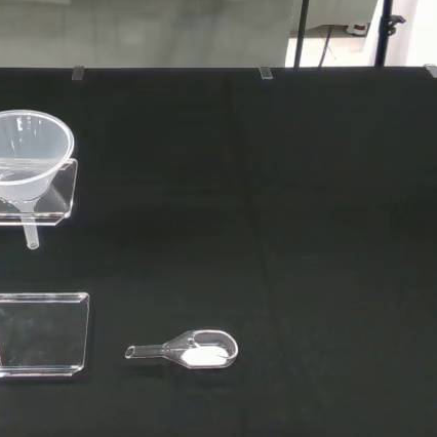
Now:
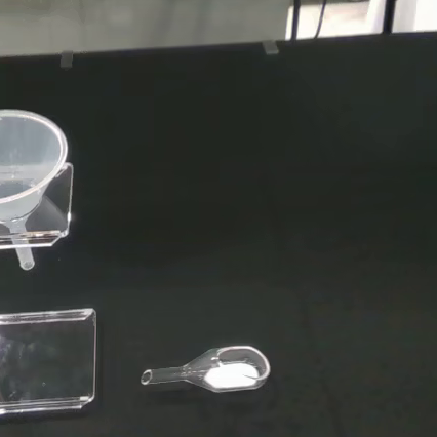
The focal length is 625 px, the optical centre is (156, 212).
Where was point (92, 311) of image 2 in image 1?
[86, 295]
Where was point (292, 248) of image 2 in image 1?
[269, 252]
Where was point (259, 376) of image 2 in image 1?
[228, 356]
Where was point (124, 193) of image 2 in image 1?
[122, 195]
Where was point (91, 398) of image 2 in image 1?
[81, 367]
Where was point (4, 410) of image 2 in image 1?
[4, 374]
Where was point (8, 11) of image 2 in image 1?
[27, 28]
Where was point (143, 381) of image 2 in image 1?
[126, 355]
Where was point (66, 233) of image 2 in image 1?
[68, 215]
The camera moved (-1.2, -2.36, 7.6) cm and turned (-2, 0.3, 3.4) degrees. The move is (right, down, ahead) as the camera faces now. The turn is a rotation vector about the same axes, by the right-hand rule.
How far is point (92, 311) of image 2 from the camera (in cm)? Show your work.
Same point in image 1: (86, 295)
Lens distortion: small
With the camera's turn undone = (86, 295) rotated by (2, -0.3, -3.4) degrees = (87, 277)
Shift in y = 277 − 311 = -34 px
Pixels from centre = 277 − 212 = 65 px
Depth = (focal length × move down − pixels from centre × move ahead) / shift = (625 × (-2.36) − 65 × 7.6) / (-34) = (-1475 − 494) / (-34) = -1969 / (-34) = 57.9 cm
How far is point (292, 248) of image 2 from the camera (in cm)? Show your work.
Same point in image 1: (269, 252)
Lens distortion: small
With the camera's turn undone = (269, 252) rotated by (2, -0.3, -3.4) degrees = (267, 223)
Shift in x = 267 − 292 = -25 px
Pixels from centre = 267 − 156 = 111 px
Depth = (focal length × move right − pixels from centre × move ahead) / shift = (625 × (-1.2) − 111 × 7.6) / (-25) = (-750 − 843.6) / (-25) = -1593.6 / (-25) = 63.7 cm
